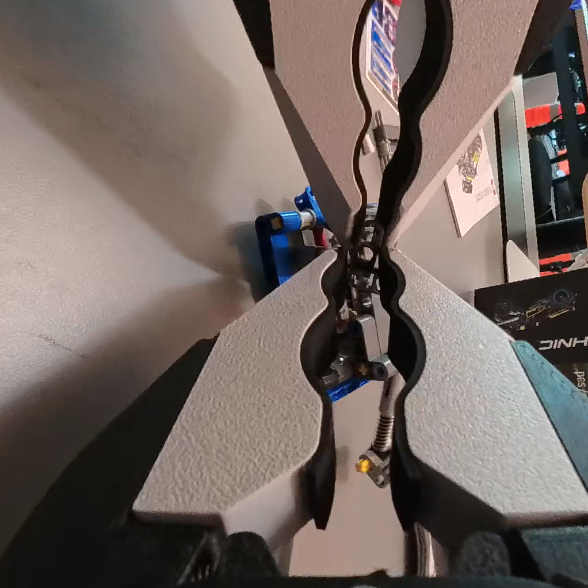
Q: Which is the more distant of the spot at pixel 410,289 and the spot at pixel 495,225? Format: JSON
A: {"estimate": "spot at pixel 495,225"}
Q: I'm checking: the spot at pixel 203,18 further than 11 centimetres from the camera? Format: JSON
A: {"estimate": true}
Q: What's the length of the vector from the spot at pixel 231,437 to the spot at pixel 410,289 (cm)? Format: JSON
A: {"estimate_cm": 5.4}
Q: Looking at this photo, would you say the spot at pixel 231,437 is nearer to the camera than the spot at pixel 136,21? Format: JSON
A: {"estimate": true}
